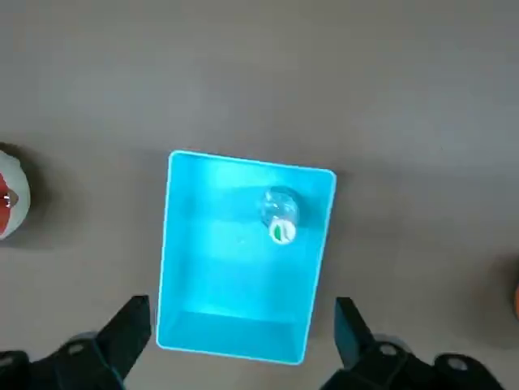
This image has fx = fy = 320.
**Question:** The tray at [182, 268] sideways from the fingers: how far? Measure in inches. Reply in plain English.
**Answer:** Lining my fingers up with the tray at [182, 268] takes a sideways move of 5.6 inches left.

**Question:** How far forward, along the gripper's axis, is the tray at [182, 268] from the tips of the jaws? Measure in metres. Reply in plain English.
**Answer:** Along where the gripper points, the separation between its tips and the tray at [182, 268] is 0.404 metres.

